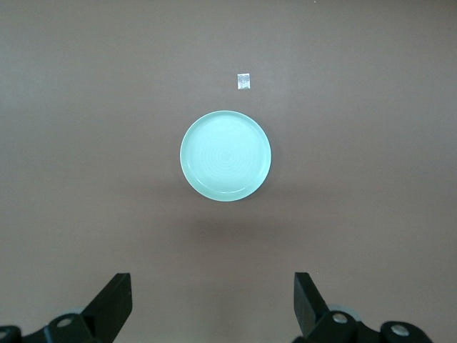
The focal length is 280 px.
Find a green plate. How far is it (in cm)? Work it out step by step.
Location: (226, 151)
Edges: (180, 156), (270, 156)
Apparent span = 270 - 180 = 90 px
Physical span ≈ 18.3 cm
Depth = focal length × physical span / apparent span = 280 × 18.3 / 90 = 56.9 cm
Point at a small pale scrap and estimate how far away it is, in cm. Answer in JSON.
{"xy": [243, 78], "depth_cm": 54.3}
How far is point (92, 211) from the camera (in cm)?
60.8
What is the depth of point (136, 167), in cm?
58.6
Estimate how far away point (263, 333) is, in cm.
63.7
